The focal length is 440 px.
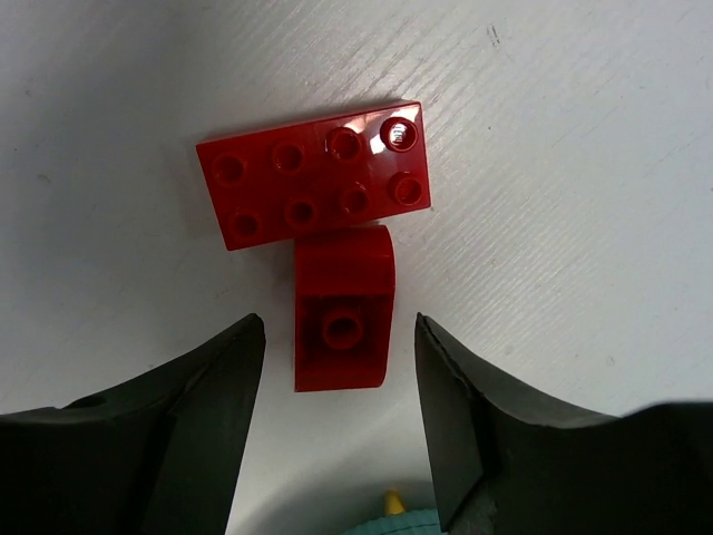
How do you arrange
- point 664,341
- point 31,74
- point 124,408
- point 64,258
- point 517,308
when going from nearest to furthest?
point 124,408 → point 31,74 → point 64,258 → point 517,308 → point 664,341

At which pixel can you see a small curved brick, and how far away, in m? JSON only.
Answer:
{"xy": [343, 307], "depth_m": 0.142}

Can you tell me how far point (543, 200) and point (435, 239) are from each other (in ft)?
0.142

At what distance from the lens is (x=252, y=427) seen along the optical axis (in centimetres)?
17.9

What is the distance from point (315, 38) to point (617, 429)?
0.126 meters

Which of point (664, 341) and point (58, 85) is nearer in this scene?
point (58, 85)

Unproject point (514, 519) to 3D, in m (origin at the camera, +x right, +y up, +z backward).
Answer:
(0.023, -0.036, -0.064)

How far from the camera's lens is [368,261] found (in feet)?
0.453

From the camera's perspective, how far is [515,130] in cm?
14.9

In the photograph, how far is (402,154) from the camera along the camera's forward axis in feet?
0.416

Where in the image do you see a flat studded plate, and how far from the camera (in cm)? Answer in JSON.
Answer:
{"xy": [314, 174], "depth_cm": 12.4}

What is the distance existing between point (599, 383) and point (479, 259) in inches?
3.86

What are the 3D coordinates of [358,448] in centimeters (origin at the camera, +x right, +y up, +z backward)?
(0.1, -7.8, -19.4)

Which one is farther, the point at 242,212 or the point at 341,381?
the point at 341,381

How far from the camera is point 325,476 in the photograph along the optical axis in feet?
0.649

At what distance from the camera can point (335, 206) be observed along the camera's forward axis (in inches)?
5.08

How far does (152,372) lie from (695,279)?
217mm

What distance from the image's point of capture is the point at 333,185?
126 mm

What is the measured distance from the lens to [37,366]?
152 mm
